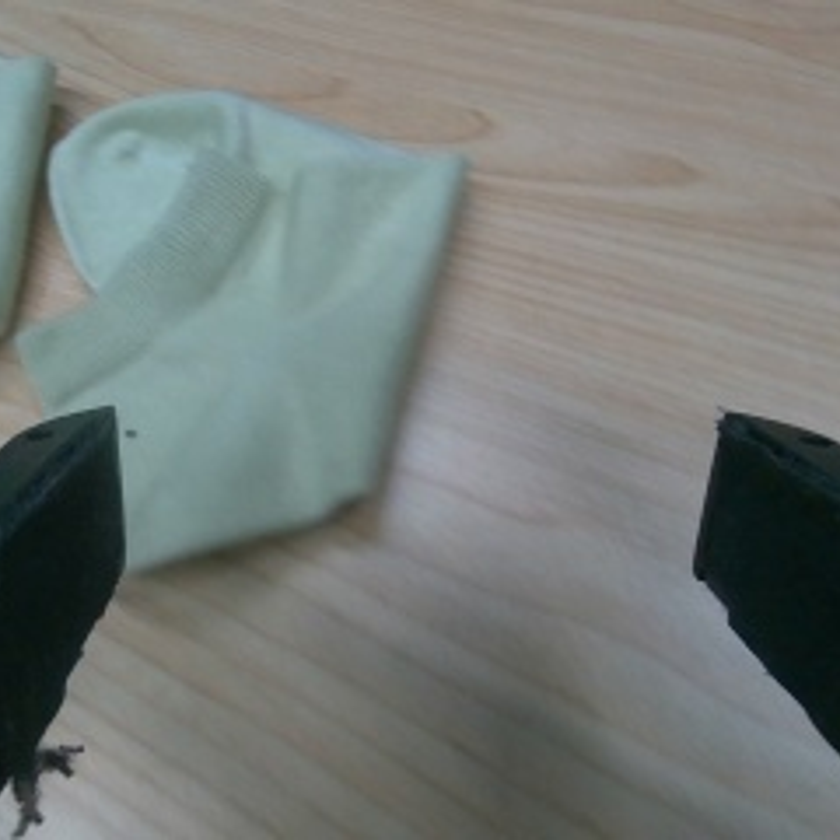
(1) How wide is the sock located at 257,225 where the fingers would close on it?
Options: 7.4 centimetres | 4.7 centimetres
Solution: 7.4 centimetres
